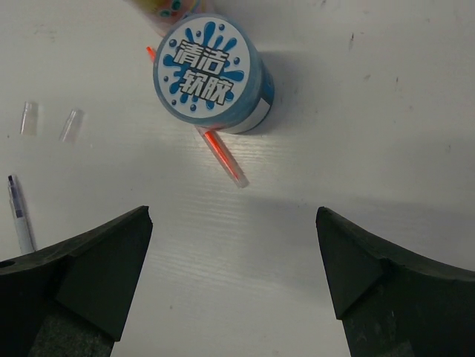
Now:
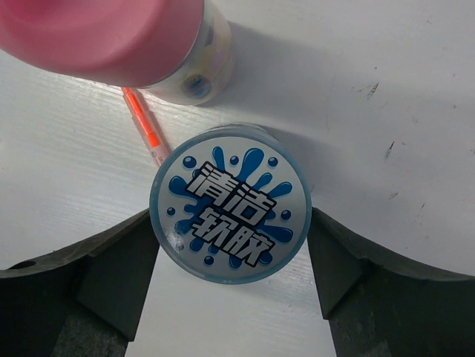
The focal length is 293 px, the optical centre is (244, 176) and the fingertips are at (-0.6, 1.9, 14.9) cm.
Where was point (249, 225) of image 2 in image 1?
[214, 75]
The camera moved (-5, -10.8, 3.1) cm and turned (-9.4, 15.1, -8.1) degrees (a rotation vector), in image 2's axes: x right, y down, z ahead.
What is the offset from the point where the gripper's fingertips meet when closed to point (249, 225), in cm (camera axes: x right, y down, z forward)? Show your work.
In image 1: (214, 75)
Lens distortion: small
With the camera's turn undone = (214, 75) rotated by (9.4, -15.1, 8.1) degrees = (147, -1)
Parallax in y = -1 - 225 = -226 px
Pixels from centre = -1 - 176 = -177 px
Depth = (focal length × move down - pixels from centre × move ahead) / parallax = (293 × (-10.8) - (-177) × 3.1) / (-226) = (-3164.4 - (-548.7)) / (-226) = -2615.7 / (-226) = 11.6 cm
Right of the camera = (x - centre x) × depth / focal length = (249 - 244) × 11.6 / 293 = 0.2 cm
Down from the camera = (y - centre y) × depth / focal length = (225 - 176) × 11.6 / 293 = 1.9 cm
From the fingertips = (right, down, depth) - fingertips = (0.2, 1.9, 11.6) - (-0.6, 1.9, 14.9) = (0.8, 0.0, -3.3) cm
Between the fingers? no
